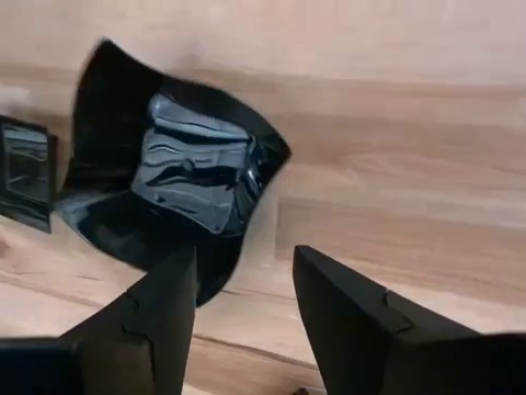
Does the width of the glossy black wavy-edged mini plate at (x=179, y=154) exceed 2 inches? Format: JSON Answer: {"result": true}
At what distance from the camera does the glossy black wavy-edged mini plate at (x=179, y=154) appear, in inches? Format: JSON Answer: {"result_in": 6}
